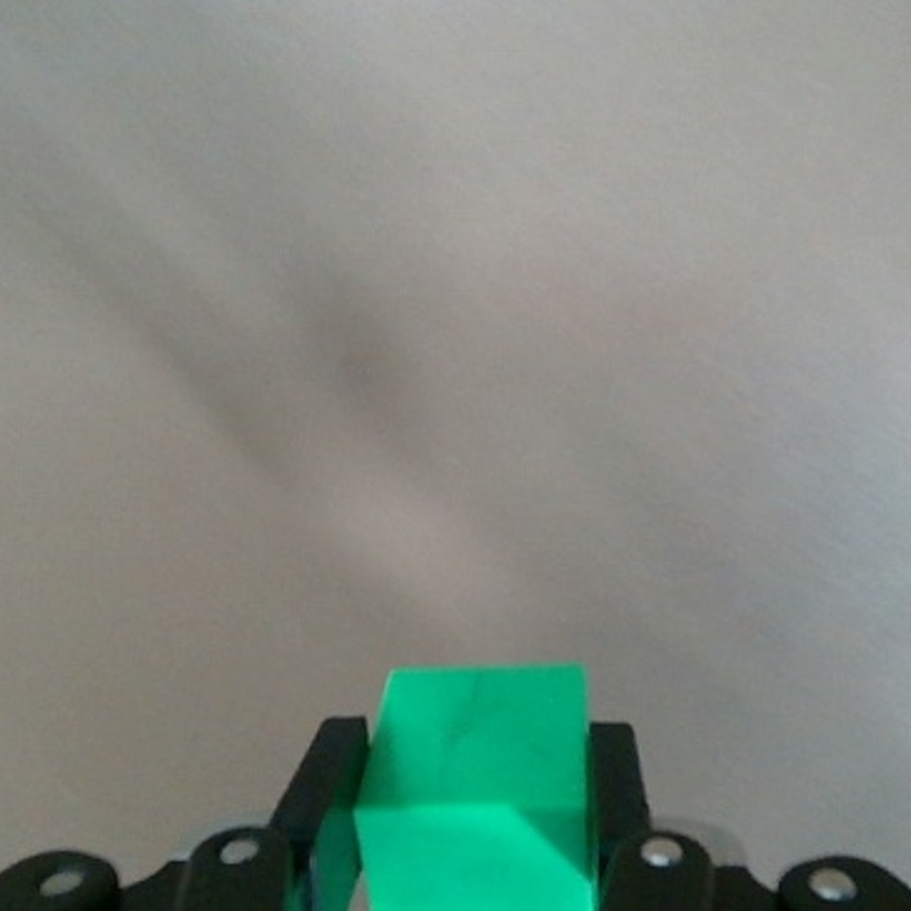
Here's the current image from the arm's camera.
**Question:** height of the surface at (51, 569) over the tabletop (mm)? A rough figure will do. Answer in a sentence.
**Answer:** It's 0 millimeters up.

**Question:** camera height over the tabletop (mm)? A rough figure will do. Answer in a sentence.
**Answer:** It's 223 millimeters up.

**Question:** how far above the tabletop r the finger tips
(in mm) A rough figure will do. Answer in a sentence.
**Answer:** I'd estimate 88 millimeters.

